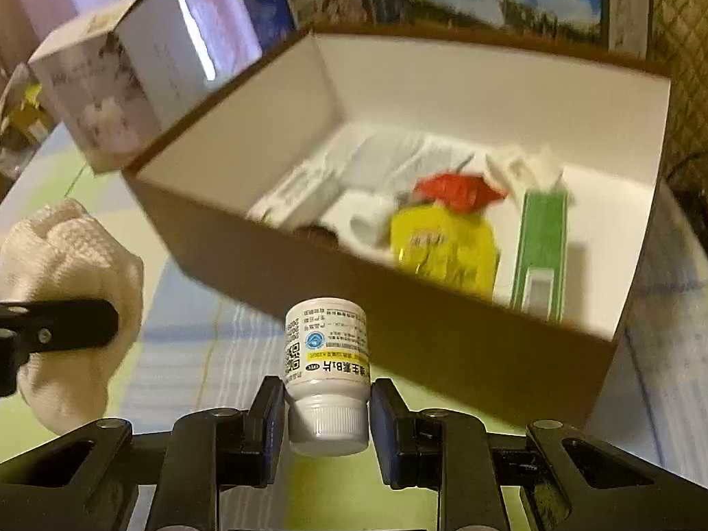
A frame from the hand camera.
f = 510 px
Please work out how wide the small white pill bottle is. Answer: 2.4 cm.
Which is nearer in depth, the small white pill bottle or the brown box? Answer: The small white pill bottle.
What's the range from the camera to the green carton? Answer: 28.8 cm.
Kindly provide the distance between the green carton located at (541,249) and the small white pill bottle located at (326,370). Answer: 20.2 cm.
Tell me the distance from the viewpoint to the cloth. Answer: 17.6 cm.
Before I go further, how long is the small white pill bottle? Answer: 4.5 cm.
